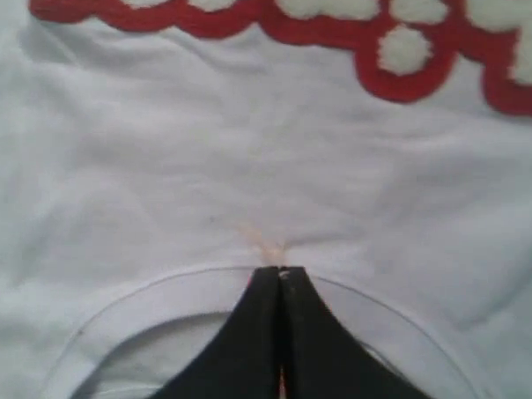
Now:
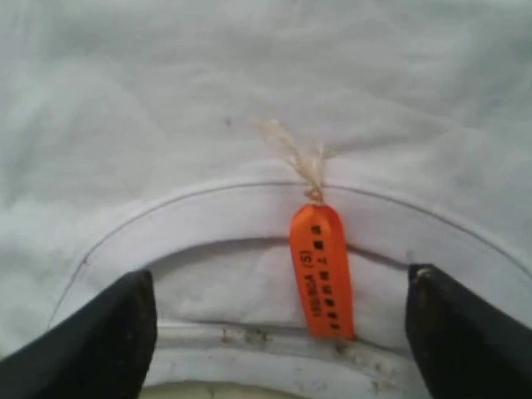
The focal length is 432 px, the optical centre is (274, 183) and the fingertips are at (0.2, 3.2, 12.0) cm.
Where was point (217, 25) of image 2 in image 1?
[210, 148]
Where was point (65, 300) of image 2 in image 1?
[60, 367]
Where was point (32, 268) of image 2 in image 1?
[31, 339]
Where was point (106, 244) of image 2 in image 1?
[100, 318]
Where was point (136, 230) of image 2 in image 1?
[128, 306]
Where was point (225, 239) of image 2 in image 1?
[202, 312]
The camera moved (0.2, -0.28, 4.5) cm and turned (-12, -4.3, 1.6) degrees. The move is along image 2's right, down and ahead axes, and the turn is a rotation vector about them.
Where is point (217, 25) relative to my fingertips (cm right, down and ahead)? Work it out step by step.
In image 1: (210, 148)
Lens distortion: small
With the camera's turn undone = (210, 148) rotated by (12, 4.3, -1.6) degrees = (239, 56)
Shift in y = 56 − 25 = 31 px
Pixels from centre = 56 − 183 = -127 px
Depth = (focal length × move down − pixels from centre × move ahead) / shift = (432 × (-0.28) − (-127) × 4.5) / 31 = (-120.96 − (-571.5)) / 31 = 450.54 / 31 = 14.5 cm
Right of the camera = (x − centre x) × depth / focal length = (217 − 274) × 14.5 / 432 = -1.9 cm
Down from the camera = (y − centre y) × depth / focal length = (25 − 183) × 14.5 / 432 = -5.3 cm
Offset = (right, down, depth) − fingertips = (-1.9, -5.3, 14.5) − (0.2, 3.2, 12.0) = (-2.1, -8.5, 2.5) cm
Between the fingers? no
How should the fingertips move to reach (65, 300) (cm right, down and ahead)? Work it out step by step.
In image 1: (60, 367)
Lens distortion: small
With the camera's turn undone = (60, 367) rotated by (12, 4.3, -1.6) degrees = (114, 268)
Shift in x = 114 − 65 = 49 px
Pixels from centre = 114 − 274 = -160 px
Depth = (focal length × move right − pixels from centre × move ahead) / shift = (432 × 0.2 − (-160) × 4.5) / 49 = (86.4 − (-720)) / 49 = 806.4 / 49 = 16.5 cm
Right of the camera = (x − centre x) × depth / focal length = (65 − 274) × 16.5 / 432 = -8.0 cm
Down from the camera = (y − centre y) × depth / focal length = (300 − 183) × 16.5 / 432 = 4.5 cm
Offset = (right, down, depth) − fingertips = (-8.0, 4.5, 16.5) − (0.2, 3.2, 12.0) = (-8.2, 1.3, 4.5) cm
Between the fingers? no
